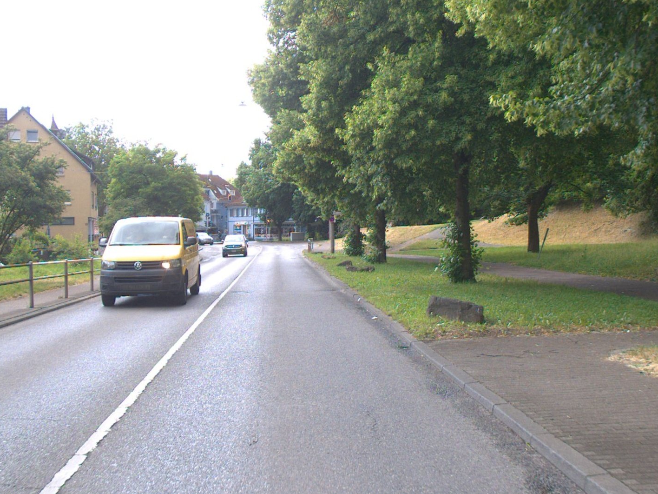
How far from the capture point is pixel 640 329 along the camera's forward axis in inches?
437

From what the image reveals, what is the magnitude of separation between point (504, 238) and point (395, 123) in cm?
4798

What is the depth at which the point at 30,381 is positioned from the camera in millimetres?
7978

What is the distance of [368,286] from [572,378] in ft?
38.2

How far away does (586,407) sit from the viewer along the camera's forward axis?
258 inches

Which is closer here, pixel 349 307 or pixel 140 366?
pixel 140 366

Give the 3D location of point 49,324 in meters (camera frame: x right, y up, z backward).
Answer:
(-4.93, -1.31, -13.04)

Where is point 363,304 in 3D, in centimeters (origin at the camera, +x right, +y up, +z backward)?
(75, -121, -1666)

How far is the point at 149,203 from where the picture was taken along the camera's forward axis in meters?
49.0

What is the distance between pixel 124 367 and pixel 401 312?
6.18 metres

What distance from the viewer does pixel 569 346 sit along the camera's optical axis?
975 centimetres

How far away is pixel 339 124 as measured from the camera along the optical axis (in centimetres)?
1908

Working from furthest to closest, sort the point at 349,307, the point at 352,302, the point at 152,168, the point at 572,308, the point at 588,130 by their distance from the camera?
the point at 152,168, the point at 352,302, the point at 349,307, the point at 572,308, the point at 588,130

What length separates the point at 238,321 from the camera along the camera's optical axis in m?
13.6

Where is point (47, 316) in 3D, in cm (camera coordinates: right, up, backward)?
(-549, -130, -1445)

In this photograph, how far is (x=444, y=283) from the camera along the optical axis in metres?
20.6

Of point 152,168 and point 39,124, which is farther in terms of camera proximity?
point 39,124

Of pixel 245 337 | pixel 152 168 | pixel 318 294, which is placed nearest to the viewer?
pixel 245 337

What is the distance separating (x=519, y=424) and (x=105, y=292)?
52.2ft

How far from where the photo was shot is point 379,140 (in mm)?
16373

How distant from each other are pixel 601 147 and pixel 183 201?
34625 mm

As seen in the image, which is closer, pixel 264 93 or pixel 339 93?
pixel 339 93

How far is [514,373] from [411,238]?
56.8 metres
